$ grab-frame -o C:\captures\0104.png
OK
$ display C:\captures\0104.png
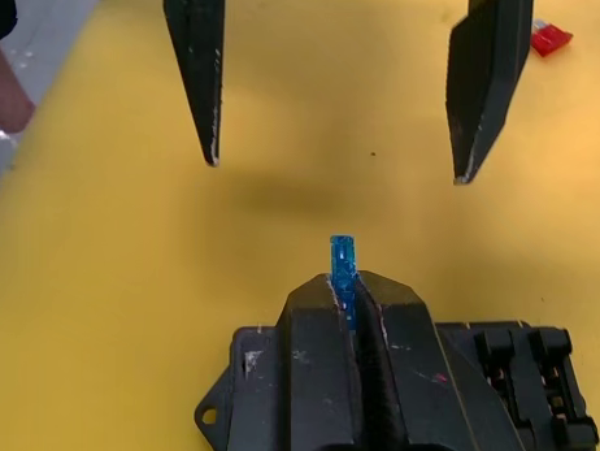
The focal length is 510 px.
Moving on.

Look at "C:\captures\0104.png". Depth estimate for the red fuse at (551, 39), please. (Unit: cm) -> 22.4
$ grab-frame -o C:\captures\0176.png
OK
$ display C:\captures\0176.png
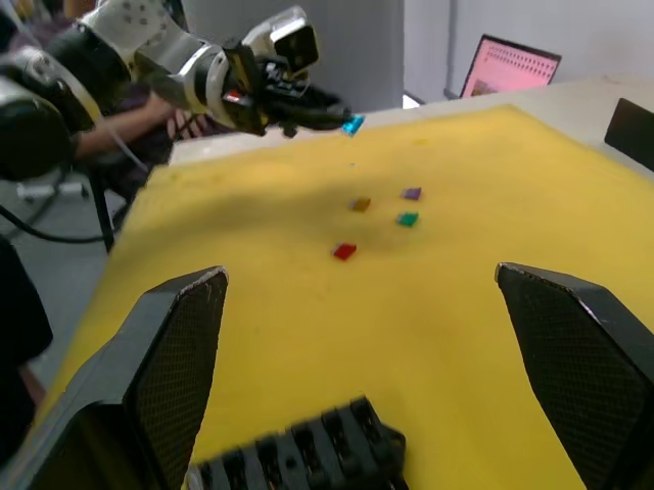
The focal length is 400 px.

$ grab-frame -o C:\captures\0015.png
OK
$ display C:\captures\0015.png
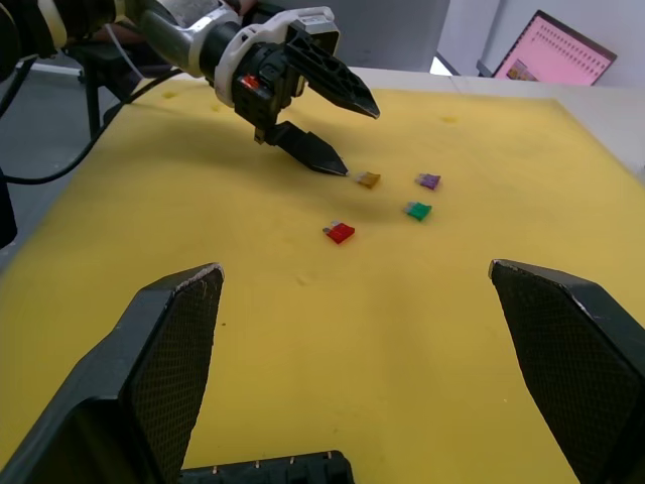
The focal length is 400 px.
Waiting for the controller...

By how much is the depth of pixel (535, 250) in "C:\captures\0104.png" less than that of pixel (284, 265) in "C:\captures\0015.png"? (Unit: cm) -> 8.2
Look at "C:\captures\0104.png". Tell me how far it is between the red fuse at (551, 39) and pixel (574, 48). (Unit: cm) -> 1.2
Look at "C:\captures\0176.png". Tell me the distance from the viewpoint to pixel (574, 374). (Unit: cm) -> 7.3
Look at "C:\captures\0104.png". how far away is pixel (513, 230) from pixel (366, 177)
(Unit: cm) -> 5.4
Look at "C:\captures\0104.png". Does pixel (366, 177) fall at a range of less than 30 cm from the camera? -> yes
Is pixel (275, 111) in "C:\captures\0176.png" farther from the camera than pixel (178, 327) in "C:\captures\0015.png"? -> yes
